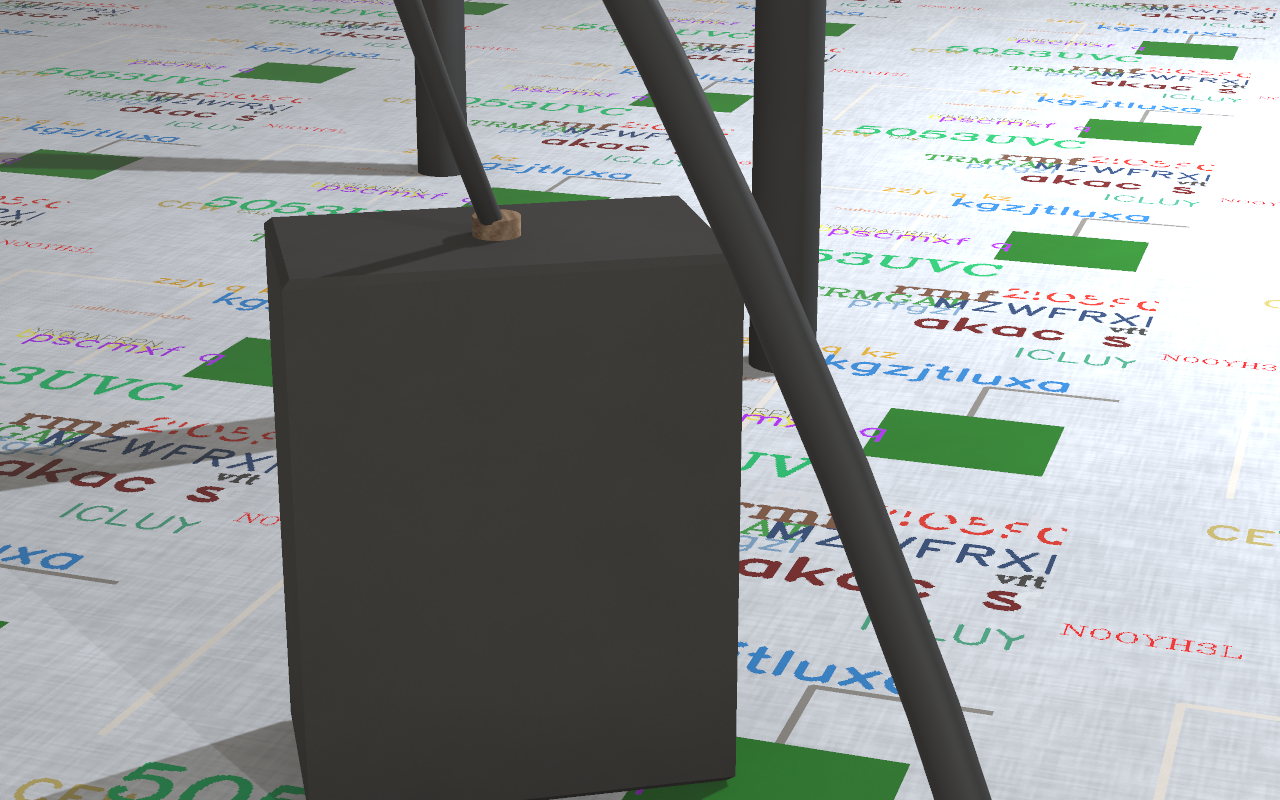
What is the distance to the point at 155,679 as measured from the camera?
65.9cm

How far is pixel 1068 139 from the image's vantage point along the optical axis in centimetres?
133.8

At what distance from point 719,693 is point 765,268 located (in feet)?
1.16

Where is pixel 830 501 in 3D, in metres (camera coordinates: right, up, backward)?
(0.021, -0.011, -0.245)

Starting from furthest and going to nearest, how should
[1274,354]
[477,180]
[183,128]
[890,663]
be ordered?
[183,128] > [1274,354] > [477,180] > [890,663]

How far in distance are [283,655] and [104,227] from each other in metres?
0.52

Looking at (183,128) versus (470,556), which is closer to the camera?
(470,556)

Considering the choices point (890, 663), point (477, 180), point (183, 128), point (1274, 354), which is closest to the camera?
point (890, 663)

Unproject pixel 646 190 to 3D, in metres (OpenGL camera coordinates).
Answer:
(0.004, 0.113, -1.218)

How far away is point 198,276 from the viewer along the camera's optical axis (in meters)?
1.06

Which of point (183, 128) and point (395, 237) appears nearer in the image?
point (395, 237)

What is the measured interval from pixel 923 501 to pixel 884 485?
20mm

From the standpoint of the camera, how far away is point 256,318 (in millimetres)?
996

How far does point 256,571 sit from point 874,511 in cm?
51.5

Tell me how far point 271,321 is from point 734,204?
13.79 inches

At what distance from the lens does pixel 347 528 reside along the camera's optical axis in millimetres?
553

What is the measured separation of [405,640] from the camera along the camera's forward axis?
56.7cm

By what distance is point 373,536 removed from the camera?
1.823 ft

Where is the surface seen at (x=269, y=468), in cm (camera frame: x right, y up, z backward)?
(-13.5, -2.5, -82.2)

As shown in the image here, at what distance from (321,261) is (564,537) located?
92 mm

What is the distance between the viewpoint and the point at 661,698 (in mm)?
588

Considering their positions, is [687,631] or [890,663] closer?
[890,663]

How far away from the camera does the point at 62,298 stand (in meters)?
1.02
